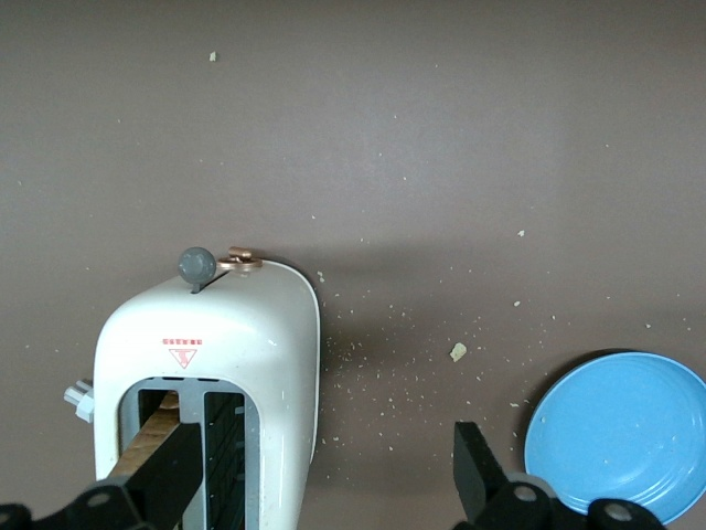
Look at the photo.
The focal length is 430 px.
How far does the blue plate at pixel (618, 436) sit from the gripper fingertips? A rough figure will do. Answer: 41 cm
Are my finger tips less than 26 cm off from the toaster at pixel (276, 353)? Answer: Yes
